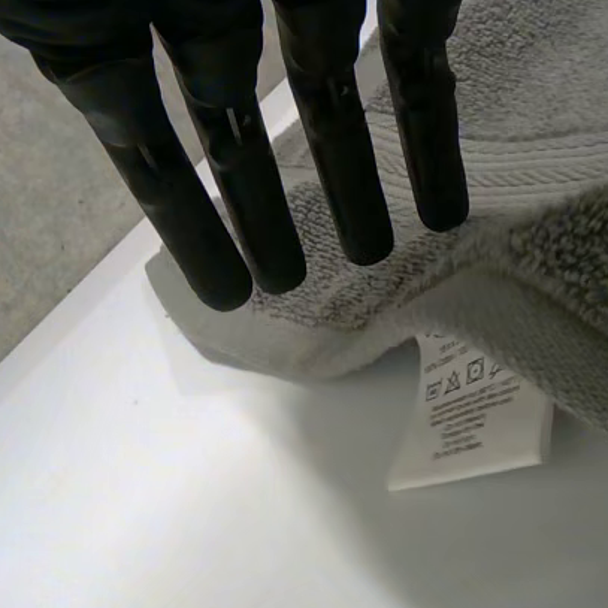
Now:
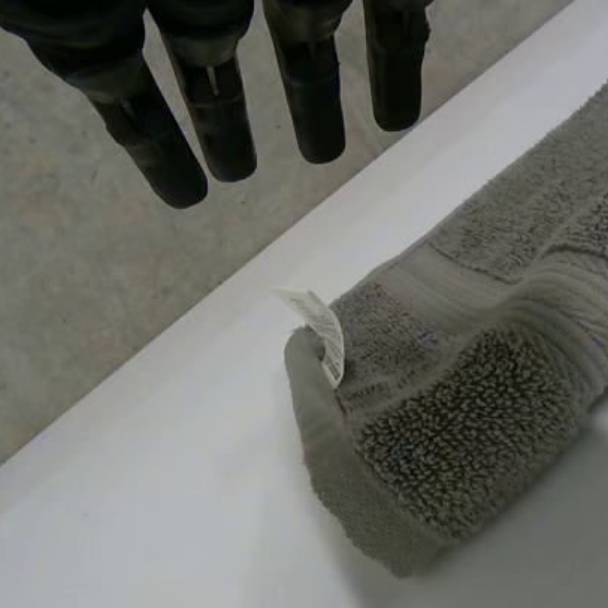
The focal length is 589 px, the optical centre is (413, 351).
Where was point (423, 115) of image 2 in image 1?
[264, 92]
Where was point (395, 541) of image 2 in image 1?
moved
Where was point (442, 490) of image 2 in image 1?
moved
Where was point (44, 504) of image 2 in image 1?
out of view
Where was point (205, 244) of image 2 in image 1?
[44, 250]
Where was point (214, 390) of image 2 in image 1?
[54, 394]
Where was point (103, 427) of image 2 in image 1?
out of view
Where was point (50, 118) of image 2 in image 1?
out of view
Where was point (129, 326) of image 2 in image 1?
out of view
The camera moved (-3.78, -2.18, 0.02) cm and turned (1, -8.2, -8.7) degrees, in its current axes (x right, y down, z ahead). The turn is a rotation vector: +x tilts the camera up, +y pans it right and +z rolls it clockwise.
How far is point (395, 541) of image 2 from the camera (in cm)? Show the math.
Same point in image 1: it moved, so can't triangulate
Estimated depth ≈ 16.8 cm
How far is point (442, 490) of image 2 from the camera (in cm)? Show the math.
Same point in image 1: it moved, so can't triangulate
Estimated depth ≈ 16.3 cm
